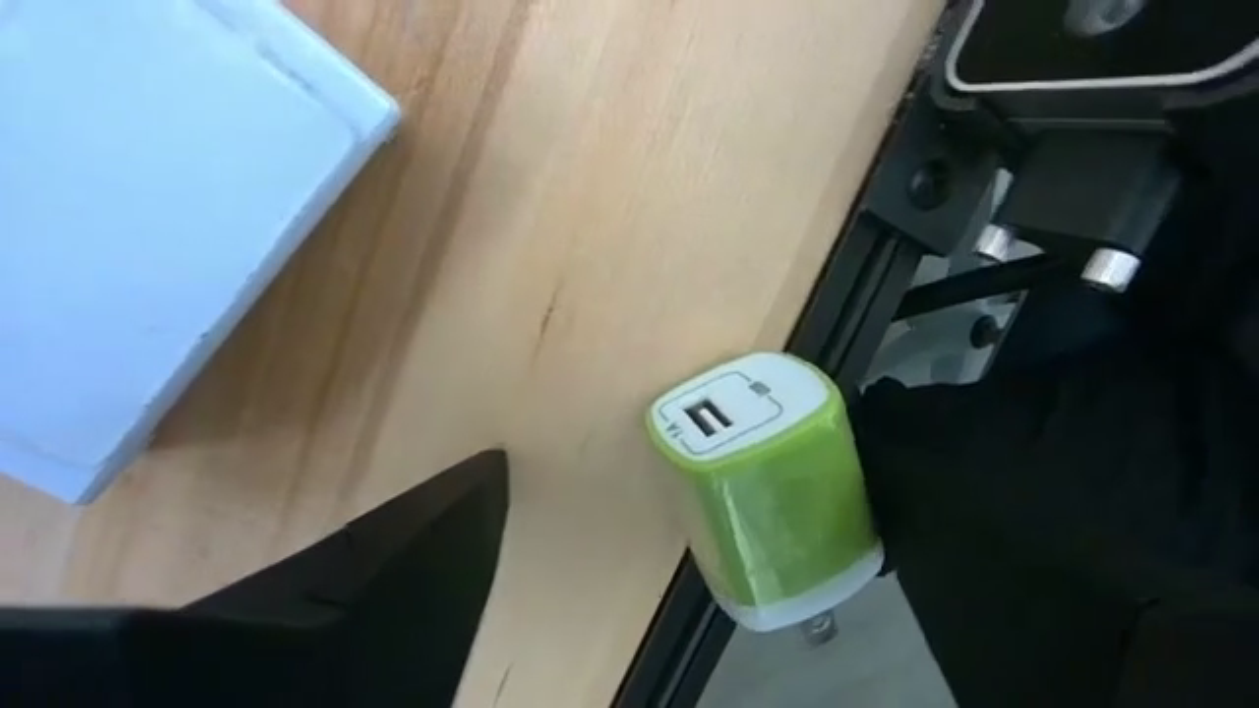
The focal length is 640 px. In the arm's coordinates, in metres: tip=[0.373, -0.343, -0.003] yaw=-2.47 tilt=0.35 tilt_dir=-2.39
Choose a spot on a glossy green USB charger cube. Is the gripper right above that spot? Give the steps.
Glossy green USB charger cube: pixel (764, 492)
Where the gripper would land: (694, 470)
Error right in the picture ≈ 0.002 m
Error up in the picture ≈ 0.005 m (measured parallel to the ground, though from here the point appears below the landing spot)
Picture right, in the arm's axes = (cos(yaw), sin(yaw)) = (cos(-2.47), sin(-2.47)) = (-0.783, -0.622)
Picture up, in the arm's axes = (-sin(yaw), cos(yaw)) = (0.622, -0.783)
Move = error right · picture right + error up · picture up = 0.002 · (-0.783, -0.622) + 0.005 · (0.622, -0.783) = (0.002, -0.005) m
New position = tip + move = (0.373, -0.343) + (0.002, -0.005) = (0.375, -0.348) m
Length of the move = √(0.002² + (-0.005)²) = 0.005 m
Lined up (within 0.02 m)? 0.005 < 0.02, so yes
